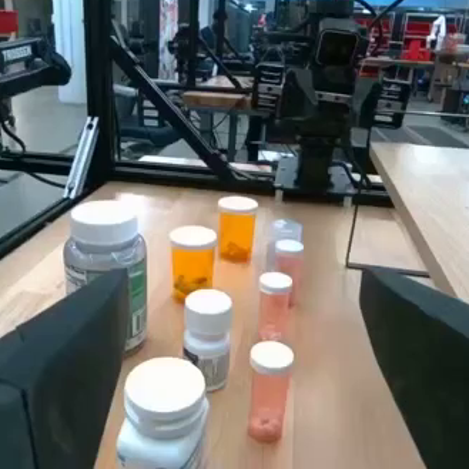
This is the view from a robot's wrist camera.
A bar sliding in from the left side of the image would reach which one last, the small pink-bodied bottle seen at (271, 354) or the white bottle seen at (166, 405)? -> the small pink-bodied bottle
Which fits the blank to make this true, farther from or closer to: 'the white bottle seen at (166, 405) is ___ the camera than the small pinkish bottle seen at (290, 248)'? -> closer to
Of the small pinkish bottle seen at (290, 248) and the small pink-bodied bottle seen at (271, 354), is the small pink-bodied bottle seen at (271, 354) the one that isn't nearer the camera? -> no
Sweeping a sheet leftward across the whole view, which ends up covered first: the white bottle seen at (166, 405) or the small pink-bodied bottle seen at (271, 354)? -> the small pink-bodied bottle
